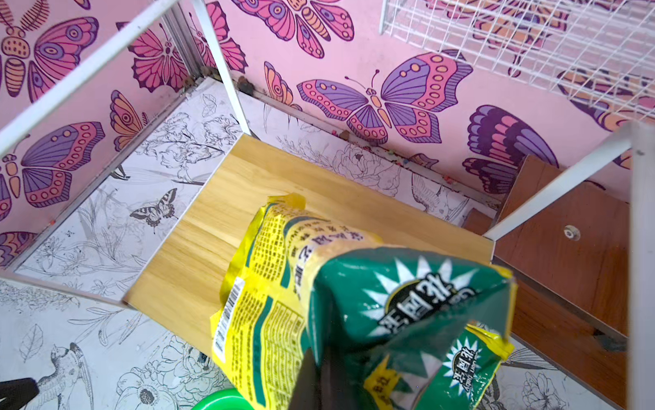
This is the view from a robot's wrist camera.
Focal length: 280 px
Tell me the distance between the camera and the surface at 387,97.
A. 49.4 cm B. 100.5 cm
Answer:
A
Guess how far the surface at 512,169 is from the lens.
A. 161.2 cm B. 87.5 cm C. 47.6 cm D. 296.7 cm
Answer:
C
Tell me the distance between the surface at 612,371 and the surface at 365,83.
A. 38.6 cm B. 27.4 cm C. 76.6 cm D. 54.4 cm
Answer:
D
What's the depth to the surface at 376,9?
A. 19.4 cm B. 39.4 cm C. 80.0 cm
Answer:
B
ok so the surface at 416,161 and the surface at 365,83, which one is further away from the camera in this shot
A. the surface at 365,83 B. the surface at 416,161
Answer:
B
For this image, determine the depth of the surface at 612,371.
A. 38.9 cm B. 65.4 cm
Answer:
A
Find the depth of the surface at 404,23.
A. 7.4 cm B. 22.4 cm C. 12.9 cm D. 39.1 cm
Answer:
D
